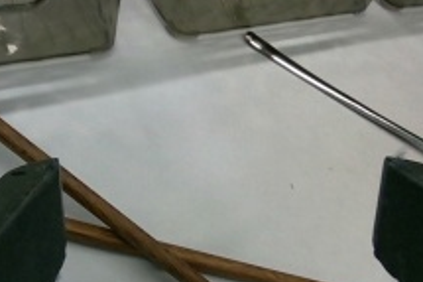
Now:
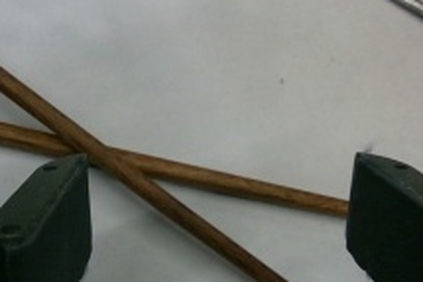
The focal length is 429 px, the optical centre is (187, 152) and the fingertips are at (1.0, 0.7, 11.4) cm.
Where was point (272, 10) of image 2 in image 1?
[279, 127]
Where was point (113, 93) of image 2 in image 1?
[153, 193]
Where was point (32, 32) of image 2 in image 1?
[81, 138]
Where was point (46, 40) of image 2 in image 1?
[94, 145]
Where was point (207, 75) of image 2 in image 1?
[231, 180]
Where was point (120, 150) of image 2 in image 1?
[164, 243]
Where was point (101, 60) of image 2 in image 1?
[141, 163]
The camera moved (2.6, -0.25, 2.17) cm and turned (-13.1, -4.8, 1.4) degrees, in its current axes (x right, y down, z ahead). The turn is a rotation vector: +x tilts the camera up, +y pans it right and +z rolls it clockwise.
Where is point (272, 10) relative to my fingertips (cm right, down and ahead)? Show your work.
In image 1: (279, 127)
Lens distortion: small
With the camera's turn undone = (279, 127) rotated by (13.1, 4.8, -1.4) degrees = (320, 21)
Shift in x = 320 - 272 = 48 px
Pixels from centre = 320 - 187 = 133 px
Depth = (focal length * move right - pixels from centre * move ahead) / shift = (429 * 2.6 - 133 * 2.17) / 48 = (1115.4 - 288.61) / 48 = 826.79 / 48 = 17.2 cm
Right of the camera = (x - centre x) * depth / focal length = (272 - 187) * 17.2 / 429 = 3.4 cm
Down from the camera = (y - centre y) * depth / focal length = (10 - 152) * 17.2 / 429 = -5.7 cm
Offset = (right, down, depth) - fingertips = (3.4, -5.7, 17.2) - (1.0, 0.7, 11.4) = (2.4, -6.4, 5.8) cm
Would closing now pinch that exact spot? no
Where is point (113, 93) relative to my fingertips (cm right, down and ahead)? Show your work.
In image 1: (153, 193)
Lens distortion: small
With the camera's turn undone = (153, 193) rotated by (13.1, 4.8, -1.4) degrees = (189, 95)
Shift in x = 189 - 113 = 76 px
Pixels from centre = 189 - 187 = 2 px
Depth = (focal length * move right - pixels from centre * move ahead) / shift = (429 * 2.6 - 2 * 2.17) / 76 = (1115.4 - 4.34) / 76 = 1111.06 / 76 = 14.6 cm
Right of the camera = (x - centre x) * depth / focal length = (113 - 187) * 14.6 / 429 = -2.5 cm
Down from the camera = (y - centre y) * depth / focal length = (93 - 152) * 14.6 / 429 = -2.0 cm
Offset = (right, down, depth) - fingertips = (-2.5, -2.0, 14.6) - (1.0, 0.7, 11.4) = (-3.5, -2.7, 3.2) cm
Would closing now pinch that exact spot? no
